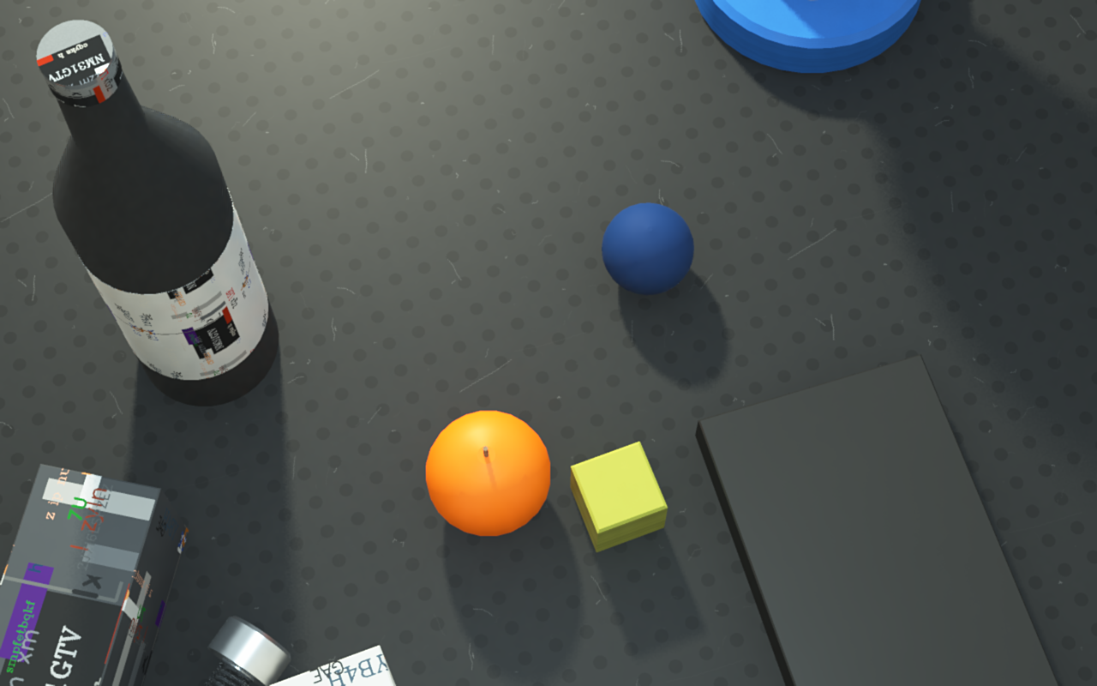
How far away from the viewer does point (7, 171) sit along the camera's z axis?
1.050 meters

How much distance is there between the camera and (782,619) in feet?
3.030

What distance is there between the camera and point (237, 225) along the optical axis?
882mm

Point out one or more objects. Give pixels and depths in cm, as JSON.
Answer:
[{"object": "bottle", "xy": [156, 228], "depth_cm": 81.3}, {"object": "block", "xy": [618, 496], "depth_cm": 93.5}]

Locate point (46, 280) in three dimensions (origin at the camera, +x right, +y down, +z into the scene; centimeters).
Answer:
(-27.7, -3.4, 102.4)

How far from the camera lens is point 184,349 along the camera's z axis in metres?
0.920

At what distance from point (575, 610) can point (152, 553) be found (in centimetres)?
21.6

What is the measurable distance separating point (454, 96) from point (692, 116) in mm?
137

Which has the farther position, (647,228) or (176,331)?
(647,228)

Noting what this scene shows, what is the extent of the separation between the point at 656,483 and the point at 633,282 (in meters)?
0.114

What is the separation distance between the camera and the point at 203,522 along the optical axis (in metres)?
0.971

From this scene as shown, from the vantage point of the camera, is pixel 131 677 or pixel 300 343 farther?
pixel 300 343

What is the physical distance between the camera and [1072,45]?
107.6 centimetres

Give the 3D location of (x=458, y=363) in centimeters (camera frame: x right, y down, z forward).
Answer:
(-4.9, 1.1, 100.4)

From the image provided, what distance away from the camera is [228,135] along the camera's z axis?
105.7cm

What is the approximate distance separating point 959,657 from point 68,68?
50.8 cm

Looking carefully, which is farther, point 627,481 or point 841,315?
point 841,315

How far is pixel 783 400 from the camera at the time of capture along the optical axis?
0.968 m
